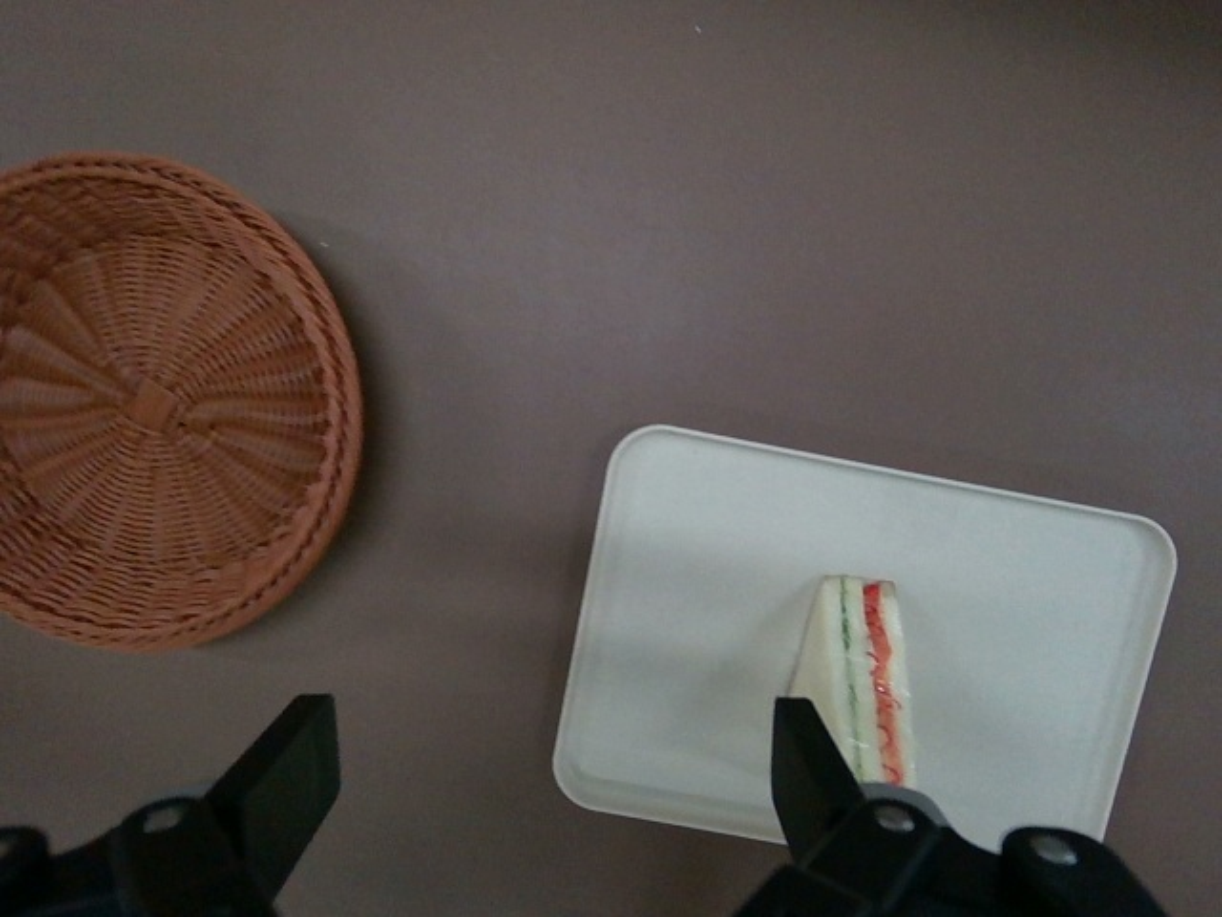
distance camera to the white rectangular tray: 0.490 metres
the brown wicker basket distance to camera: 0.470 metres
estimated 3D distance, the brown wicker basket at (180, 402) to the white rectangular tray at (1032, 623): 0.574 metres
